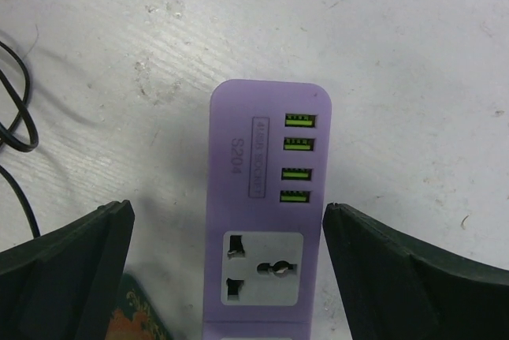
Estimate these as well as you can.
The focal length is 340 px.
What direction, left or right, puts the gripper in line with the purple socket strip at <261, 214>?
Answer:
With the gripper as reference, the purple socket strip at <261, 214> sits to the right.
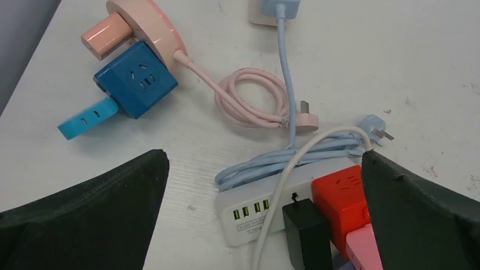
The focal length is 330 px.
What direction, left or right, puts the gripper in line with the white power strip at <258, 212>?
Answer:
With the gripper as reference, the white power strip at <258, 212> sits to the left.
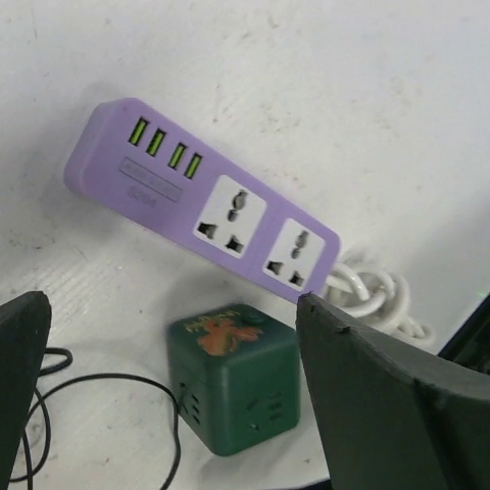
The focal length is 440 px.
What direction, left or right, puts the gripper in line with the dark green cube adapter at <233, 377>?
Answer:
With the gripper as reference, the dark green cube adapter at <233, 377> sits to the right.
